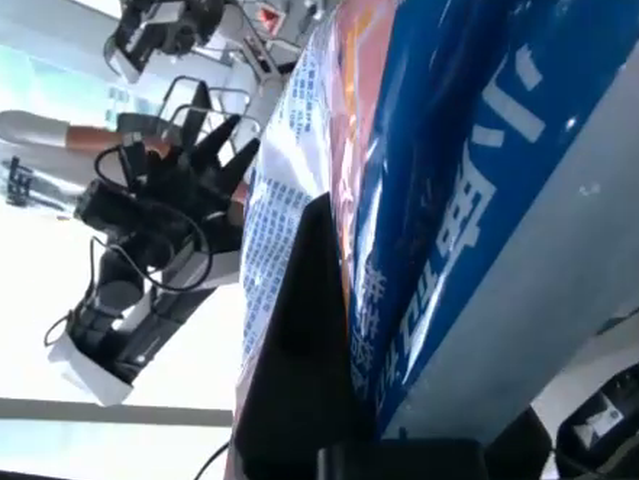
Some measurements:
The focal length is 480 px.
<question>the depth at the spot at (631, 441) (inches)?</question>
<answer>about 34.8 in</answer>
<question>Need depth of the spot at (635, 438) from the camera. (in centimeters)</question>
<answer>about 88.0 cm</answer>
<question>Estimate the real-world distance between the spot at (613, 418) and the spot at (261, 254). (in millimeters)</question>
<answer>about 1032 mm</answer>
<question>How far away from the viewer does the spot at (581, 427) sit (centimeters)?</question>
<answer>about 95.0 cm</answer>
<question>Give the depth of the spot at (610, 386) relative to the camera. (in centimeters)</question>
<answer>about 93.8 cm</answer>
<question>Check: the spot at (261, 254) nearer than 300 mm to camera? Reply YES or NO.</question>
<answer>YES</answer>
